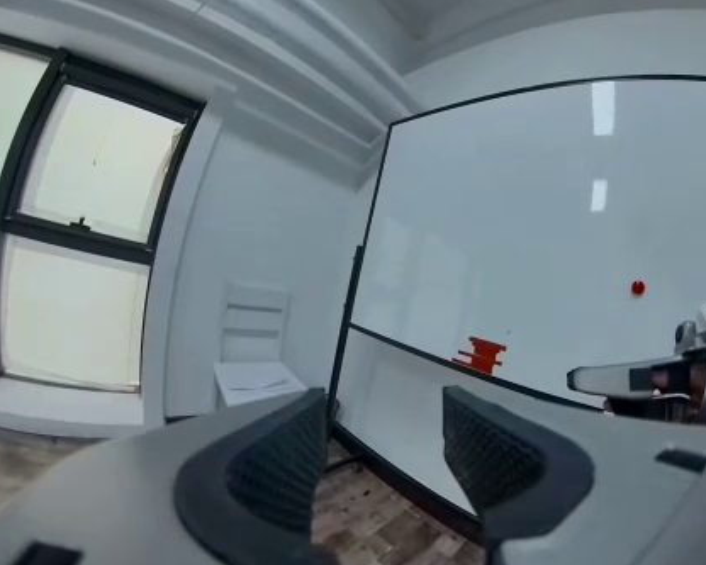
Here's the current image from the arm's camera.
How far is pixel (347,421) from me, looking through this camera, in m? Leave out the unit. 1.46
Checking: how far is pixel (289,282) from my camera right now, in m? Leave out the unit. 1.50
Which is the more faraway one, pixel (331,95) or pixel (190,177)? pixel (331,95)
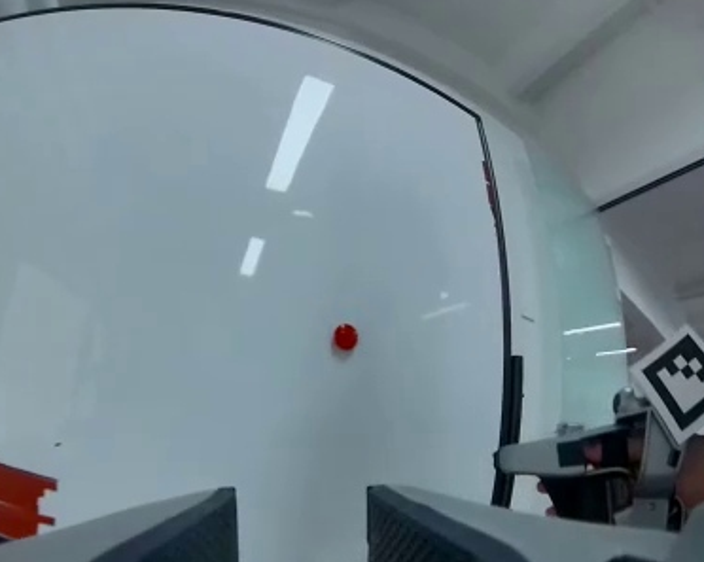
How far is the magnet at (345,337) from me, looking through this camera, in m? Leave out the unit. 0.32
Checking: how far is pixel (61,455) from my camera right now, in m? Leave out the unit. 0.15
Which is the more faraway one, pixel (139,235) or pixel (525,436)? pixel (525,436)
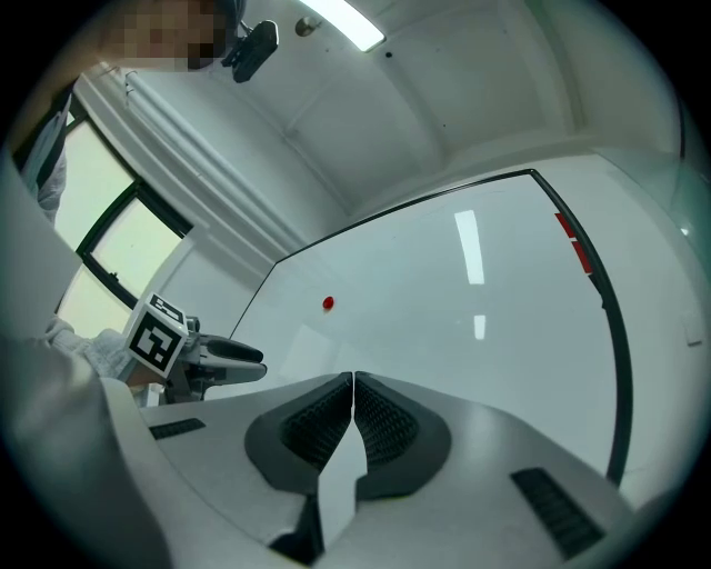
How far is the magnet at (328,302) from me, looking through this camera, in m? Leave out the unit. 0.37
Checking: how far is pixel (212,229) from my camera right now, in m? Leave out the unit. 1.17
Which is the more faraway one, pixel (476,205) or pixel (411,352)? pixel (476,205)
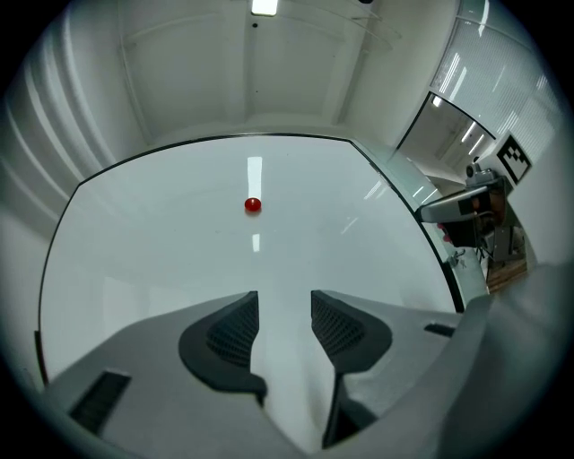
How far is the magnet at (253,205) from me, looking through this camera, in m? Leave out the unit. 0.23
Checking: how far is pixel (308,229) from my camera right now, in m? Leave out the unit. 0.23
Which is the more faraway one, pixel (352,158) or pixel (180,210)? pixel (352,158)
